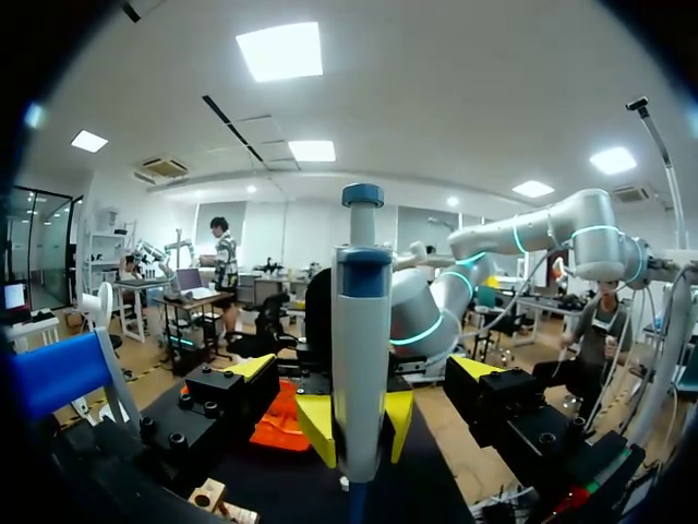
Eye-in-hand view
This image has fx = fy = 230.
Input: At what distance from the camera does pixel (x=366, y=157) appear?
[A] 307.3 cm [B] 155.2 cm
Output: [A] 307.3 cm
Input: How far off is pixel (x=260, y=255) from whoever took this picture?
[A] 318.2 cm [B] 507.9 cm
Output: [B] 507.9 cm
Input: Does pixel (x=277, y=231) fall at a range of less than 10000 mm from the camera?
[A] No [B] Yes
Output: [B] Yes
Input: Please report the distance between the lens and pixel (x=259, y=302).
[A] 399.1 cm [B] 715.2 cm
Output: [A] 399.1 cm
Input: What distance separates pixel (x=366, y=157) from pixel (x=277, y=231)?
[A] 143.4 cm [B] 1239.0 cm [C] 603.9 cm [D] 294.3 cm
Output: [D] 294.3 cm
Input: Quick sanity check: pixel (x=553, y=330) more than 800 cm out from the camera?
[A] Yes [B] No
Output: [B] No
